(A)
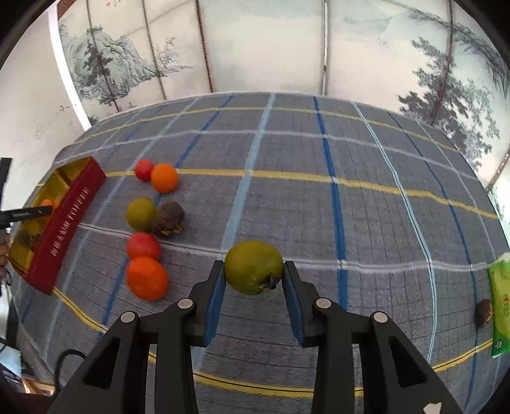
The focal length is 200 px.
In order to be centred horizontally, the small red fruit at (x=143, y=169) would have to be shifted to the right.
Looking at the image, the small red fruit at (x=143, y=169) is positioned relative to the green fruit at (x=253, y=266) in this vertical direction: up.
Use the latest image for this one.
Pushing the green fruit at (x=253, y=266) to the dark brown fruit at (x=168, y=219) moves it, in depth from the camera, farther
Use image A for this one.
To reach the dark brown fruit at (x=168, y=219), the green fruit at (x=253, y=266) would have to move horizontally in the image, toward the left.
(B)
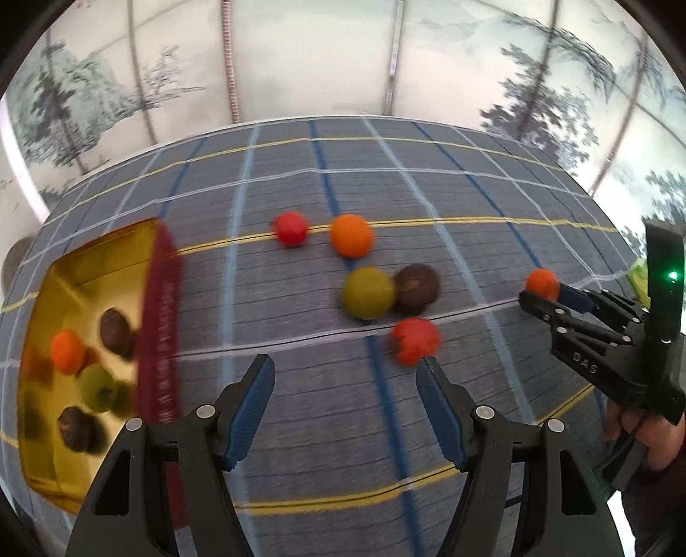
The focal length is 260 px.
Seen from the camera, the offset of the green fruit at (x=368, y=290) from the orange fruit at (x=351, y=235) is 1.0 centimetres right, 4.4 centimetres down and 3.4 centimetres back.
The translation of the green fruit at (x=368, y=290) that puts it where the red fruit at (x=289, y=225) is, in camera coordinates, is 6.1 centimetres left, 5.5 centimetres up and 4.1 centimetres forward.
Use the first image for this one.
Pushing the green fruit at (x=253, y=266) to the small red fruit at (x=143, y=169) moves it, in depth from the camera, farther
